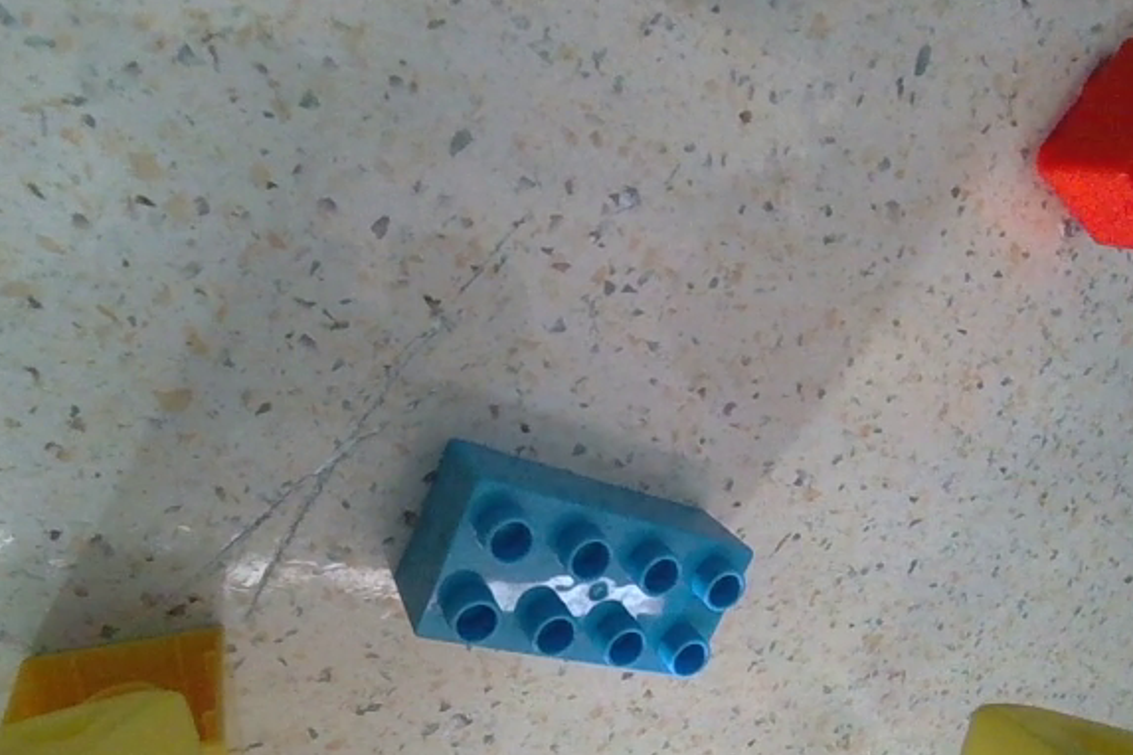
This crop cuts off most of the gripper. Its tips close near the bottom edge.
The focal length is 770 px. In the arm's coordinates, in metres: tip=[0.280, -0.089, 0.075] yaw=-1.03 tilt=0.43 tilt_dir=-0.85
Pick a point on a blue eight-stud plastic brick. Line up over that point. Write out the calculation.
Blue eight-stud plastic brick: at (576, 578)
Where the gripper would land: (468, 562)
Offset right in the picture ≈ 0.018 m
Offset up in the picture ≈ -0.005 m
Picture right, in the arm's axes = (cos(yaw), sin(yaw)) = (cos(-1.03), sin(-1.03)) = (0.515, -0.857)
Picture up, in the arm's axes = (-sin(yaw), cos(yaw)) = (0.857, 0.515)
Move = offset right × picture right + offset up × picture up = 0.018 × (0.515, -0.857) + (-0.005) × (0.857, 0.515) = (0.005, -0.018) m
Goal = tip + move = (0.280, -0.089) + (0.005, -0.018) = (0.285, -0.107) m
Distance to move = √(0.005² + (-0.018)²) = 0.019 m
Already lined up (within 0.02 m)? 0.019 < 0.02, so yes
